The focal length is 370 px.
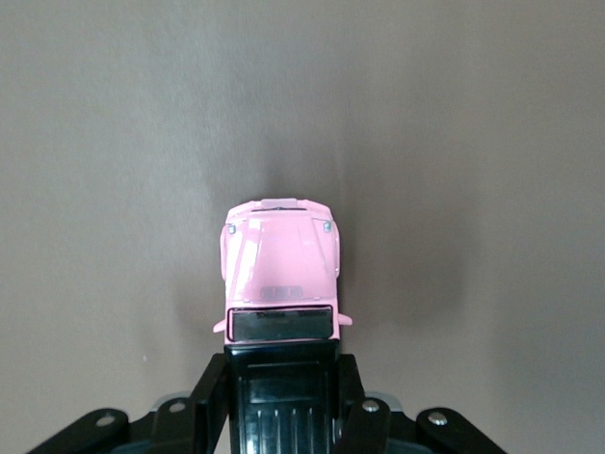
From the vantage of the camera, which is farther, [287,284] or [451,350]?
[451,350]

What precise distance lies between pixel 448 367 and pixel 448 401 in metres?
0.02

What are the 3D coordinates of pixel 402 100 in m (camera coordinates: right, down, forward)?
(0.046, -0.058, 0.172)

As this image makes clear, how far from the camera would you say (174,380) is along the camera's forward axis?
0.19 m

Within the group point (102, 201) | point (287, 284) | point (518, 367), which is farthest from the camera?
point (518, 367)

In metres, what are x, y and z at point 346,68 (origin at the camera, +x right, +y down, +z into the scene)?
(0.020, -0.071, 0.169)

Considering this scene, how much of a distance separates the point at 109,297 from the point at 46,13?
0.13 meters

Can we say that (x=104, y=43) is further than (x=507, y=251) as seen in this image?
No

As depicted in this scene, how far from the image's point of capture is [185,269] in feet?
0.59

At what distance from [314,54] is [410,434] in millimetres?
153

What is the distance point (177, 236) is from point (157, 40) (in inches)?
3.43

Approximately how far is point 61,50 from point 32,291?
4.32 inches

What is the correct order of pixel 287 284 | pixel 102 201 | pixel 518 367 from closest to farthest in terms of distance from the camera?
1. pixel 287 284
2. pixel 102 201
3. pixel 518 367

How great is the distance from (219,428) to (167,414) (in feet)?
0.11

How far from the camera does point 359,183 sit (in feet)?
0.58

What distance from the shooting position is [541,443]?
0.658 feet

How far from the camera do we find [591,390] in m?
0.20

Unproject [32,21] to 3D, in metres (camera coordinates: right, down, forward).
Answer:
(-0.115, -0.088, 0.161)

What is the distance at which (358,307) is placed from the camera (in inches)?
7.37

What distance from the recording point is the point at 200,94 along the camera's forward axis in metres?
0.17

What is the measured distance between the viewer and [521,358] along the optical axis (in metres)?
0.19

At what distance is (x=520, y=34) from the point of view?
0.17 meters

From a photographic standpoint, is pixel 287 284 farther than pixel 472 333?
No
